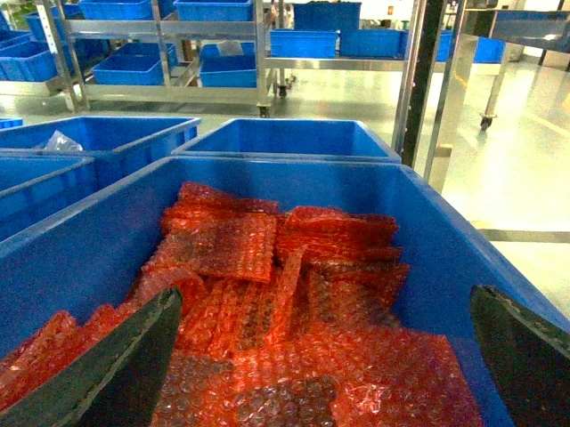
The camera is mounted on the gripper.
Less than 3 cm from the camera: is that where the spot at pixel (135, 316) is? Return a boolean.
False
Which is the more distant of the spot at pixel (223, 260) and the spot at pixel (427, 172)?
spot at pixel (427, 172)
I'd like the distance from the camera to the spot at pixel (344, 390). Measure in cm. Just the number.
22
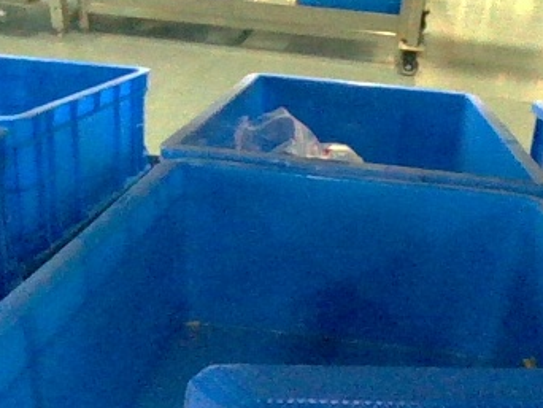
Less than 80 cm from the camera: is that where the spot at pixel (105, 221) is? Return a boolean.
True
Which is the more distant of the spot at pixel (59, 277) and the spot at pixel (27, 142)?
spot at pixel (27, 142)
I'd like the distance from the camera to the spot at pixel (462, 138). Measure in cm. Just the number.
92
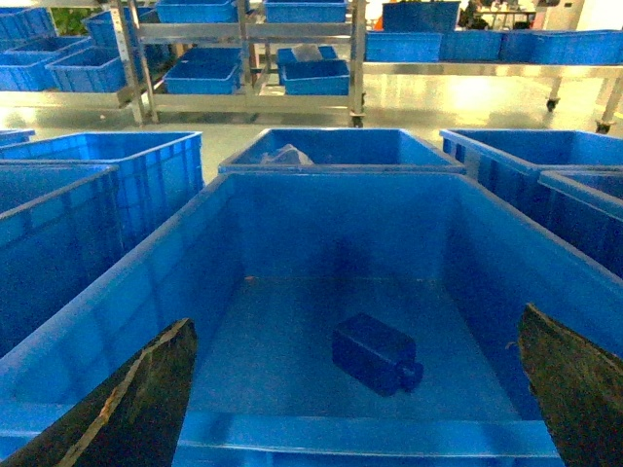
Less than 60 cm from the camera: is that where the spot at pixel (262, 342) is? Return a boolean.
True
Which is the more distant of the spot at pixel (356, 433) and the spot at pixel (234, 296)?
spot at pixel (234, 296)
I'd like the distance from the camera to the spot at pixel (313, 392). Measure in cm. Just the number.
37
